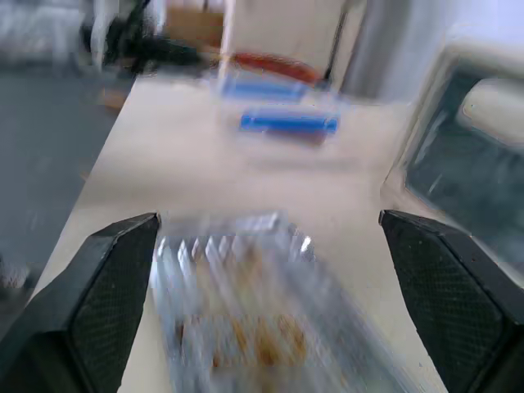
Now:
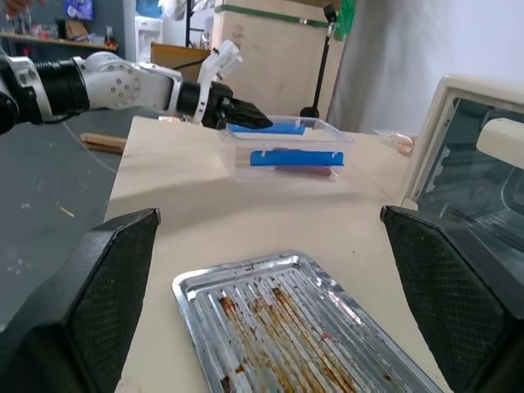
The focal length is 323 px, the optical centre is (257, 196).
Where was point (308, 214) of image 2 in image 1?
[295, 180]
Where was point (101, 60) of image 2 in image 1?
moved
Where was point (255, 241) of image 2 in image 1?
[236, 202]
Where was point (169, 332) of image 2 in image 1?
hidden
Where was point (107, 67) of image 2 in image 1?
moved
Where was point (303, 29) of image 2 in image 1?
out of view
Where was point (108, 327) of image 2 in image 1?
on the gripper
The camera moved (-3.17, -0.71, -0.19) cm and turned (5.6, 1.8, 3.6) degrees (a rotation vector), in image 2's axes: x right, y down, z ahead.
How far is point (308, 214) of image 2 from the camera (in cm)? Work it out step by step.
Match in image 1: (295, 180)
Lens distortion: small
Without the rotation = (295, 180) rotated by (-5.6, -1.8, -3.6) degrees = (285, 210)
Shift in x = 285 - 308 = -23 px
Pixels from centre = 285 - 257 = 28 px
Depth = (focal length * move right - pixels from centre * move ahead) / shift = (323 * (-3.17) - 28 * (-0.19)) / (-23) = (-1023.91 - (-5.32)) / (-23) = -1018.59 / (-23) = 44.3 cm
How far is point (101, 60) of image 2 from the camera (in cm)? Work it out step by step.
Match in image 1: it moved, so can't triangulate
Depth by eye: about 36.9 cm
